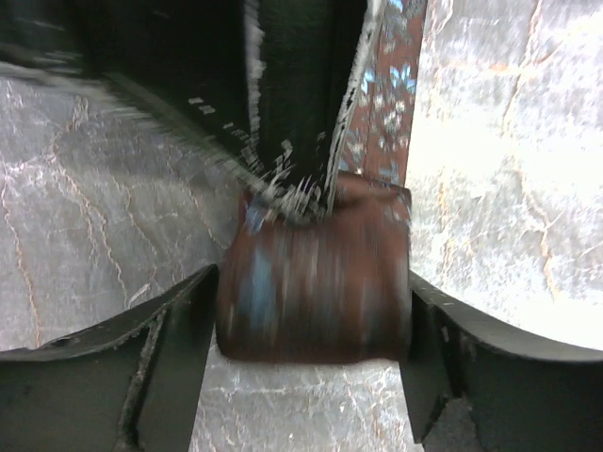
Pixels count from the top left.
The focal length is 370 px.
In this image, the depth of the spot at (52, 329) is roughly 15.0 cm.
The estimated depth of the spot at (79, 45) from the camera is 7.0 cm.
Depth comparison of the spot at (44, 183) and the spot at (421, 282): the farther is the spot at (44, 183).
